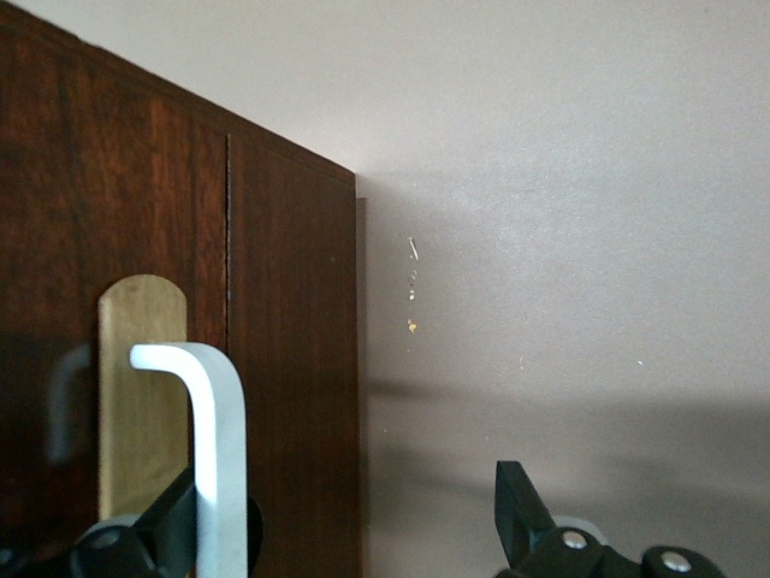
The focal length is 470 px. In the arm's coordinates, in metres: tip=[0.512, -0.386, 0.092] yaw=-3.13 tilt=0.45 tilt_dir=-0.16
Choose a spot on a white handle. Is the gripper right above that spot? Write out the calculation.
White handle: at (201, 366)
Spot straight below the gripper: (452, 402)
Offset right in the image ≈ -0.022 m
Offset up in the image ≈ 0.043 m
Image right, in the arm's axes = (cos(yaw), sin(yaw)) = (cos(-3.13), sin(-3.13)) = (-1.000, -0.012)
Image up, in the arm's axes = (-sin(yaw), cos(yaw)) = (0.012, -1.000)
Move = offset right * image right + offset up * image up = -0.022 * (-1.000, -0.012) + 0.043 * (0.012, -1.000) = (0.023, -0.043) m
Goal = tip + move = (0.512, -0.386) + (0.023, -0.043) = (0.535, -0.429) m
Distance to move = sqrt(0.023^2 + (-0.043)^2) = 0.049 m
Lined up (within 0.02 m)? 0.049 >= 0.02, so no
